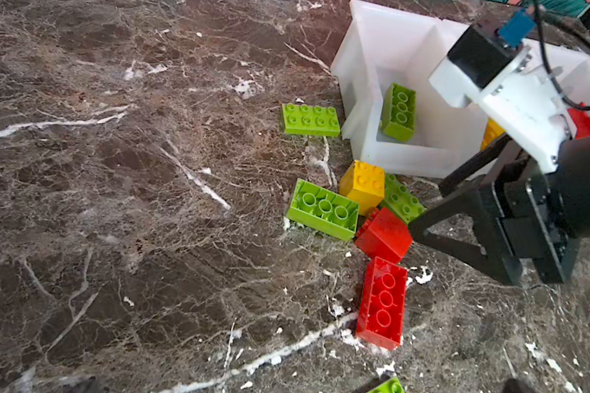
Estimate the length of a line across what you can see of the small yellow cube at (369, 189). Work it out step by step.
Real span ≈ 4.1 cm
Opposite edges: (348, 168), (381, 201)
Span in the image = √((381 - 348)² + (201 - 168)²) = 47 px
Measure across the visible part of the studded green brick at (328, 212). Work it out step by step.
Real span ≈ 6.4 cm
Opposite edges: (292, 198), (356, 223)
Span in the image = √((356 - 292)² + (223 - 198)²) = 69 px
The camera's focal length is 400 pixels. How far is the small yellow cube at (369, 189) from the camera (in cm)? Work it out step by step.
Depth = focal length · real span / span in the image = 400 · 4.1 / 47 = 34.9 cm
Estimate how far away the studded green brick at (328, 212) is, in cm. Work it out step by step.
Depth = focal length · real span / span in the image = 400 · 6.4 / 69 = 37.1 cm
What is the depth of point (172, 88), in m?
0.42
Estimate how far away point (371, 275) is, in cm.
35.4
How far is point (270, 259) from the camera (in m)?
0.35
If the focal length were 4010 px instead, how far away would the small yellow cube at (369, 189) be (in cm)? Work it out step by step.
Depth = focal length · real span / span in the image = 4010 · 4.1 / 47 = 349.8 cm
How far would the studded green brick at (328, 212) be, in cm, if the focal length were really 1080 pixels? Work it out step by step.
Depth = focal length · real span / span in the image = 1080 · 6.4 / 69 = 100.2 cm
